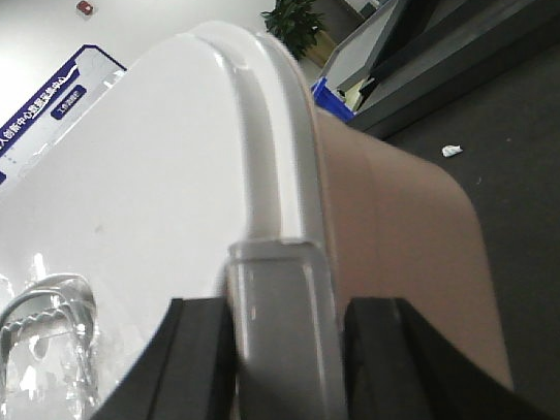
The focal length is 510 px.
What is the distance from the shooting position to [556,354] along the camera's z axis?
18.43 inches

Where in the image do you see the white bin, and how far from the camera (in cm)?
(137, 174), 17.7 cm

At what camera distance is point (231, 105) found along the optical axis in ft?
0.467

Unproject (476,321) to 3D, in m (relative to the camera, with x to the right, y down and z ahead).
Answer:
(0.076, 0.043, 0.200)

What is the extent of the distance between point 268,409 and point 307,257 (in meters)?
0.032

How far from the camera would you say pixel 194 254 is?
0.468ft

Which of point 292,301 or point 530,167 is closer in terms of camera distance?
point 292,301

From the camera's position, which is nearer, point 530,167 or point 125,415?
point 125,415

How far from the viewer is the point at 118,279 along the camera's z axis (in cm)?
17.0

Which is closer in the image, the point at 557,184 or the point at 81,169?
the point at 81,169

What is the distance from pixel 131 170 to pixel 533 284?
47.3 cm

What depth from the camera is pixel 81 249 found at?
0.195 m

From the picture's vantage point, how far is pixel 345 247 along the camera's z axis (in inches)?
5.64

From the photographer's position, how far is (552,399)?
446 millimetres

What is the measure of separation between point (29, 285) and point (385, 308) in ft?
0.554

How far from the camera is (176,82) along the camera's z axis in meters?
0.170

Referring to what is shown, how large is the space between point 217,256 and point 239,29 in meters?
0.069

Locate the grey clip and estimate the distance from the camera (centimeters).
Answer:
(283,289), 10.6 centimeters

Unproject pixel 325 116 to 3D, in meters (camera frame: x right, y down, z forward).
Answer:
(0.014, -0.028, 0.152)
